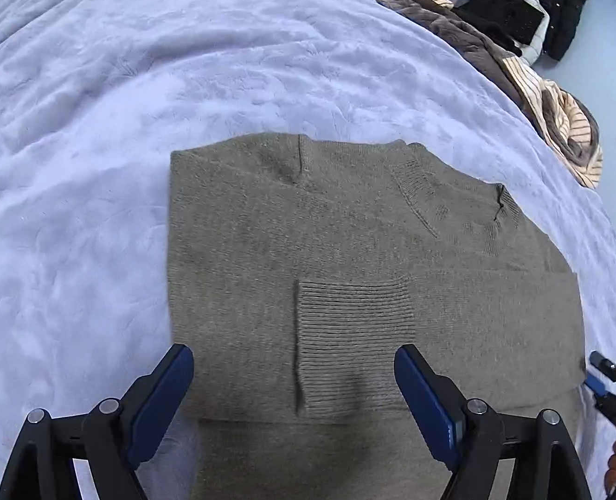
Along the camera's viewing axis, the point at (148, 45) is twenty-two centimetres out.
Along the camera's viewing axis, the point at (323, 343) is sixteen centimetres out.
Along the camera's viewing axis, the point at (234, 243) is seventeen centimetres out.
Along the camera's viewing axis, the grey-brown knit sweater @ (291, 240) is seventeen centimetres out.
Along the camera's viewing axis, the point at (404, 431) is fifteen centimetres out.
